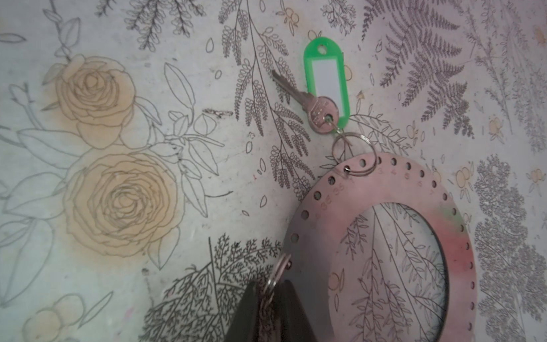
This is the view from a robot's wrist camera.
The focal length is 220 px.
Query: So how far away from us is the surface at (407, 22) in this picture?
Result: approx. 15.4 cm
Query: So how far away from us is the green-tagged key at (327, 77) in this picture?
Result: approx. 11.9 cm
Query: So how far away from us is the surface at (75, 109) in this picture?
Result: approx. 8.2 cm
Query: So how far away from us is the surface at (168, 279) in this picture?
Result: approx. 8.8 cm
